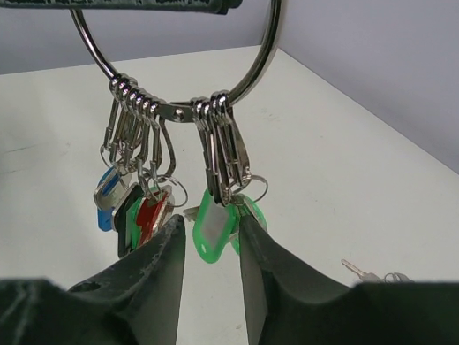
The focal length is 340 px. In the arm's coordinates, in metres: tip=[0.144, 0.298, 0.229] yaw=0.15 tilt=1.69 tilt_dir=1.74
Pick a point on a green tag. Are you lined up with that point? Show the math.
Green tag: at (215, 223)
Going straight down, the gripper lands at: (212, 222)
Error right in the picture ≈ 0.002 m
Error up in the picture ≈ 0.000 m
Picture right, in the arm's axes = (cos(yaw), sin(yaw)) = (cos(0.15), sin(0.15)) = (0.989, 0.149)
Picture up, in the arm's axes = (-sin(yaw), cos(yaw)) = (-0.149, 0.989)
Move = error right · picture right + error up · picture up = 0.002 · (0.989, 0.149) + 0.000 · (-0.149, 0.989) = (0.002, 0.000) m
Goal = tip + move = (0.144, 0.298) + (0.002, 0.000) = (0.146, 0.298) m
Length of the move = √(0.002² + 0.000²) = 0.002 m
Lined up (within 0.02 m)? 0.002 < 0.02, so yes
